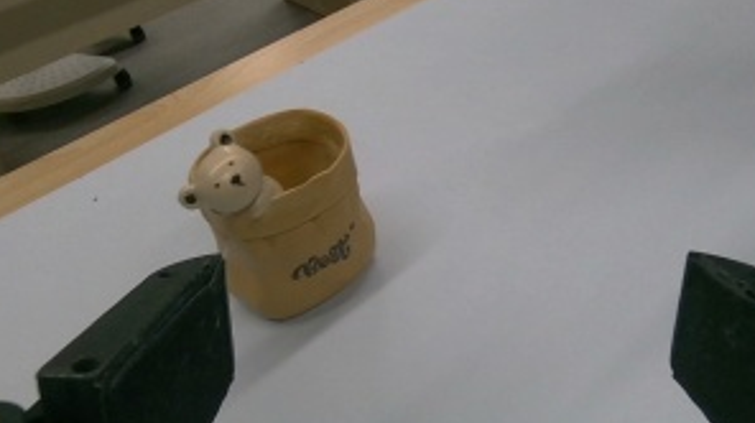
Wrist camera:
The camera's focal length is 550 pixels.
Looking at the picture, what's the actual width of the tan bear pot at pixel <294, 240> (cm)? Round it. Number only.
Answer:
7
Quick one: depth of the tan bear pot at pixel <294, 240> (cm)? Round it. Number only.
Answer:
25
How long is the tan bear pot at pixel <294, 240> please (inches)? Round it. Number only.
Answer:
4
